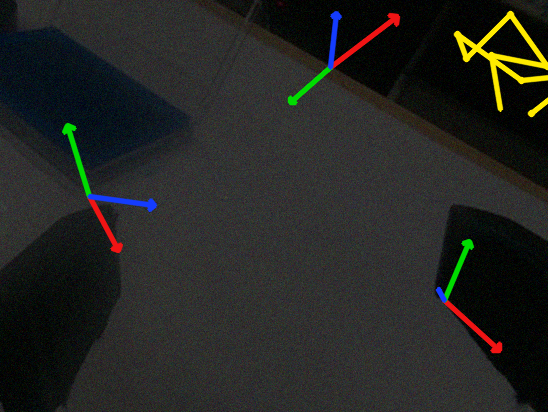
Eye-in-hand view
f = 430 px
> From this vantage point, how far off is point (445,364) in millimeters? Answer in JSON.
{"value_mm": 215}
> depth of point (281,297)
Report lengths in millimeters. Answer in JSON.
{"value_mm": 209}
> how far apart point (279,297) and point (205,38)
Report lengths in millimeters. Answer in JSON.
{"value_mm": 167}
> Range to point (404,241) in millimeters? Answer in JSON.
{"value_mm": 282}
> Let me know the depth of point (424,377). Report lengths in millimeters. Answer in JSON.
{"value_mm": 204}
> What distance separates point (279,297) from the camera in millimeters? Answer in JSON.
{"value_mm": 209}
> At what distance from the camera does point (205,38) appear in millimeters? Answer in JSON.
{"value_mm": 266}
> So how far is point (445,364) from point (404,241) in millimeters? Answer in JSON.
{"value_mm": 87}
